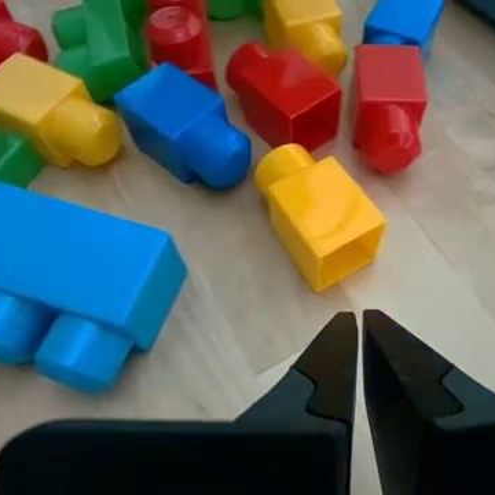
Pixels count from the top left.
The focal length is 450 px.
After turning the image a quarter turn counterclockwise, would the long blue block at (x=10, y=261) sit below or above the yellow block at (x=319, y=219)?

Below.

If a pointer moved straight across the picture from right to left, would it pass the yellow block at (x=319, y=219) before the long blue block at (x=10, y=261)?

Yes.

